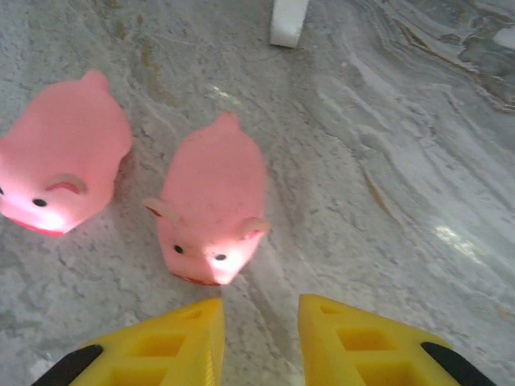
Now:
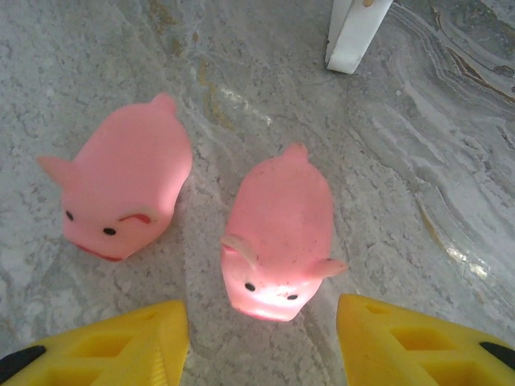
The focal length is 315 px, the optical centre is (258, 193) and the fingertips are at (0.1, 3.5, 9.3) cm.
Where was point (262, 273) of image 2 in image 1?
[187, 233]
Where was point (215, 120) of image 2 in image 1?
[159, 99]
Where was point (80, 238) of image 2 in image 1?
[13, 212]
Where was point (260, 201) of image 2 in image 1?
[191, 168]
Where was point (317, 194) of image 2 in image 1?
[245, 157]
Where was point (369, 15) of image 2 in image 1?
out of view
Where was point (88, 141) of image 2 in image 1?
[21, 118]
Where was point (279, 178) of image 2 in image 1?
[208, 144]
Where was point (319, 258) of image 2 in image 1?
[245, 218]
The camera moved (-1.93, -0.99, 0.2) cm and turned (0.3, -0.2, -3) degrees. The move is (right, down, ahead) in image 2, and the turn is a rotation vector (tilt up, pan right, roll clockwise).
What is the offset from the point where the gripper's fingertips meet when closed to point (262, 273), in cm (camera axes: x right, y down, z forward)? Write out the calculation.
In image 1: (187, 233)
Lens distortion: small
Corrected for the turn = (187, 233) rotated by (-0.3, 0.2, 3) degrees = (186, 231)
Parallax in x = 186 − 262 = -76 px
Pixels from centre = 186 − 258 = -72 px
Depth = (focal length × move right − pixels from centre × move ahead) ÷ parallax = (315 × (-1.93) − (-72) × 0.2) ÷ (-76) = (-607.95 − (-14.4)) ÷ (-76) = -593.55 ÷ (-76) = 7.8 cm
Right of the camera = (x − centre x) × depth ÷ focal length = (262 − 258) × 7.8 ÷ 315 = 0.1 cm
Down from the camera = (y − centre y) × depth ÷ focal length = (273 − 193) × 7.8 ÷ 315 = 2.0 cm
Offset = (right, down, depth) − fingertips = (0.1, 2.0, 7.8) − (0.1, 3.5, 9.3) = (0.0, -1.5, -1.5) cm
Would closing now pinch that exact spot? no
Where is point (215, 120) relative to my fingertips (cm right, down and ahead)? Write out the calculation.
In image 1: (159, 99)
Lens distortion: small
Corrected for the turn = (159, 99) rotated by (-0.3, 0.2, 3) degrees = (165, 96)
Parallax in x = 165 − 215 = -50 px
Pixels from centre = 165 − 258 = -93 px
Depth = (focal length × move right − pixels from centre × move ahead) ÷ parallax = (315 × (-1.93) − (-93) × 0.2) ÷ (-50) = (-607.95 − (-18.6)) ÷ (-50) = -589.35 ÷ (-50) = 11.8 cm
Right of the camera = (x − centre x) × depth ÷ focal length = (215 − 258) × 11.8 ÷ 315 = -1.6 cm
Down from the camera = (y − centre y) × depth ÷ focal length = (120 − 193) × 11.8 ÷ 315 = -2.7 cm
Offset = (right, down, depth) − fingertips = (-1.6, -2.7, 11.8) − (0.1, 3.5, 9.3) = (-1.7, -6.2, 2.5) cm
Would closing now pinch that exact spot? no
